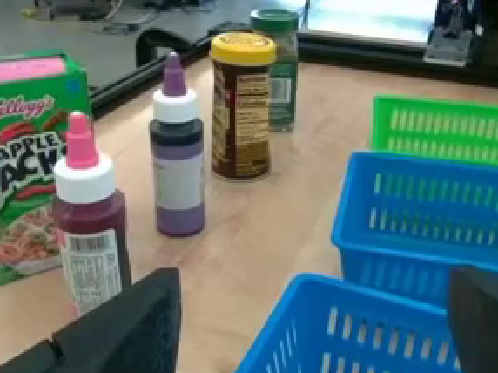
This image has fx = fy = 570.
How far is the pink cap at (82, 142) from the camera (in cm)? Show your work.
Actual size: about 2.5 cm
Edges: (82, 114), (82, 168)
Apparent size = 168 - 114 = 54 px
Depth = focal length * actual size / apparent size = 570 * 2.5 / 54 = 26.4 cm
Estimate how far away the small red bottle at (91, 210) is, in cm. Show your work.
Actual size: about 3.2 cm
Edges: (55, 217), (124, 204)
Apparent size = sqrt((124 - 55)^2 + (217 - 204)^2) = 70 px
Depth = focal length * actual size / apparent size = 570 * 3.2 / 70 = 26.1 cm
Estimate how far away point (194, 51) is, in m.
0.717
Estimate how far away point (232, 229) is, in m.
0.394
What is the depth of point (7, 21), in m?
4.200
